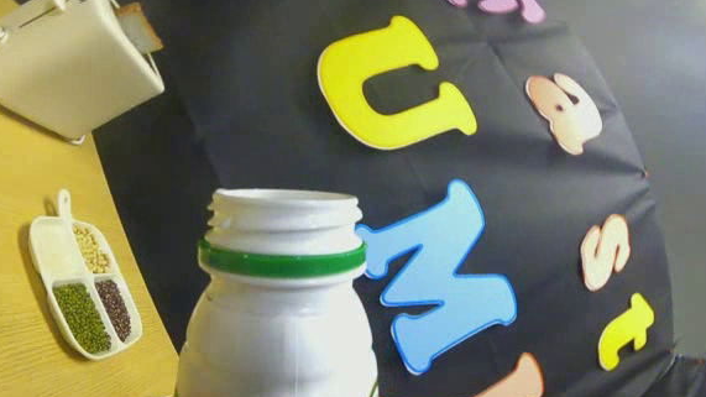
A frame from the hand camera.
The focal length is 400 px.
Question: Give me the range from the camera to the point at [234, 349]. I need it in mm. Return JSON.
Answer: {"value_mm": 80}

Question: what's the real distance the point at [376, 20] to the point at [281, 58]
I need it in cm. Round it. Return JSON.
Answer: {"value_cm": 26}

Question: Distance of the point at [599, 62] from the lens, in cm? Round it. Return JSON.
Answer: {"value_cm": 100}

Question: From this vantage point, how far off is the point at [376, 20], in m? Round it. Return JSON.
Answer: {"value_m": 0.87}

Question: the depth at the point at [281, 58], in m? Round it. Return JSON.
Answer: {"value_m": 0.80}

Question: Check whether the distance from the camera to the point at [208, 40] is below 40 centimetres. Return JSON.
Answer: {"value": false}

